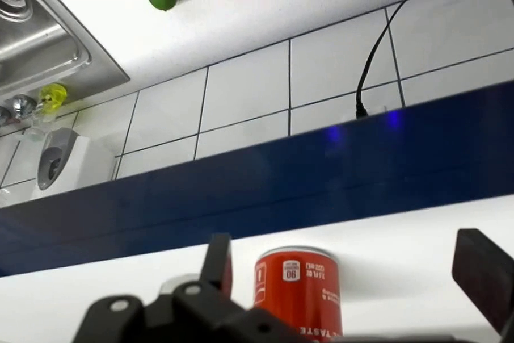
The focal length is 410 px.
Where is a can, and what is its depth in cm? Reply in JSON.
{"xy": [298, 289], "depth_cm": 24.6}
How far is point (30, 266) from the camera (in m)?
0.330
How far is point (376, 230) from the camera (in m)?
0.244
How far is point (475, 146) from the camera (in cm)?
22.9
